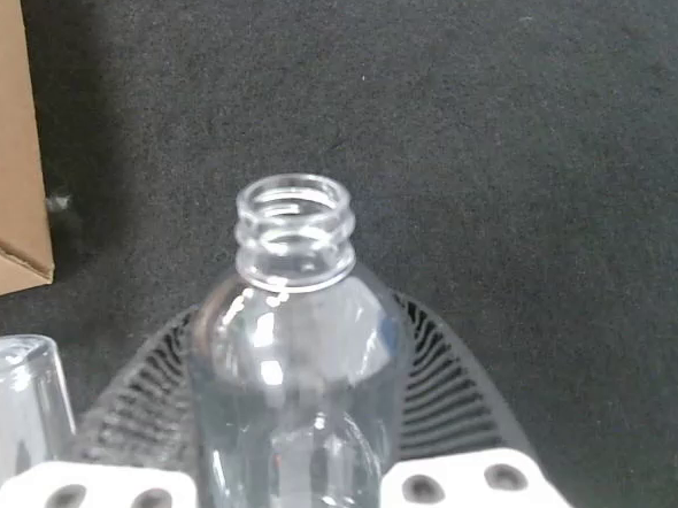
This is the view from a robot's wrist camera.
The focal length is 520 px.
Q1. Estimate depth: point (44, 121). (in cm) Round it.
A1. Approximately 22 centimetres.

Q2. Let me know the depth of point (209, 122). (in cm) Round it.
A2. Roughly 22 centimetres from the viewpoint.

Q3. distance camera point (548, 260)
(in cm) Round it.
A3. Maybe 21 centimetres.

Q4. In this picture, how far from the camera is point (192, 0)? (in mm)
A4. About 242 millimetres.

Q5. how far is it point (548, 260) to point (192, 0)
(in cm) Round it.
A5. Roughly 20 centimetres.

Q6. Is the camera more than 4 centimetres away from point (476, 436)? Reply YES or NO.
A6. YES

